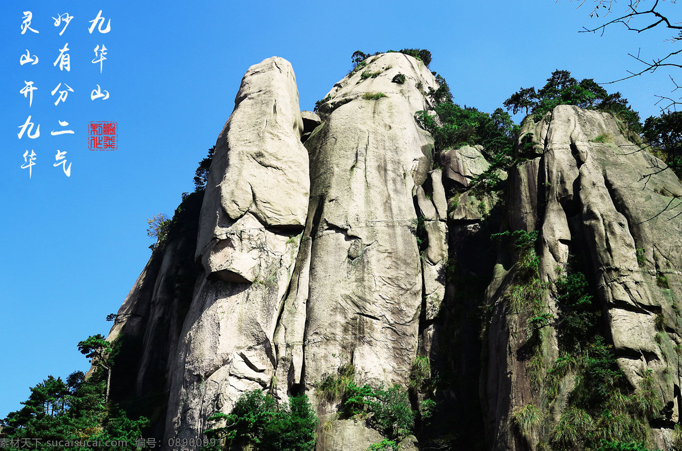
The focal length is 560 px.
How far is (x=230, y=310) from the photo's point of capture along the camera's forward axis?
86.6 ft

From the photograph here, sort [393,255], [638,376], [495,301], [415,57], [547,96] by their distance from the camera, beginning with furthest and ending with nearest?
1. [415,57]
2. [547,96]
3. [393,255]
4. [495,301]
5. [638,376]

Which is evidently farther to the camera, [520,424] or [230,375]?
[230,375]

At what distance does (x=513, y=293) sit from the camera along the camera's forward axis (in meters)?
22.4

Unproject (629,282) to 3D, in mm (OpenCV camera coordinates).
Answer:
(10531, 2094, 20550)

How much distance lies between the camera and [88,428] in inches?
983

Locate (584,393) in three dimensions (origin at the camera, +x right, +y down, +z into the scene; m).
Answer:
(8.12, 5.61, 18.73)

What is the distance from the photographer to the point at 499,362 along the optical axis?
21433 mm

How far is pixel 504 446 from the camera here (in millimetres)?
18898

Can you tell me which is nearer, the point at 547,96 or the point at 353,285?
the point at 353,285

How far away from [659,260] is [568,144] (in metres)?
7.27

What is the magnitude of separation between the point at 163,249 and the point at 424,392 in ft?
72.4

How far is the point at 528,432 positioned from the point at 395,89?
2619 centimetres

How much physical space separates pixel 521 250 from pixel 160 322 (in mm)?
20910

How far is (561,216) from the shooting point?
24.0 m

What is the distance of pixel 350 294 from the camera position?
1082 inches

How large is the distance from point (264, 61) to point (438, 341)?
22.0 metres

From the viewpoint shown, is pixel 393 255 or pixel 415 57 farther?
pixel 415 57

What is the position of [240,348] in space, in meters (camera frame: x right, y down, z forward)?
(-4.58, 5.57, 25.52)

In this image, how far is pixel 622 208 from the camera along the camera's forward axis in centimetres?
2302

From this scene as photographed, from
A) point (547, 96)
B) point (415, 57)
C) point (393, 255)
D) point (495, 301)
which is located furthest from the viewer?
point (415, 57)

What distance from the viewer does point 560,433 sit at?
712 inches

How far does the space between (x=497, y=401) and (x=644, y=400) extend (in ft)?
16.3
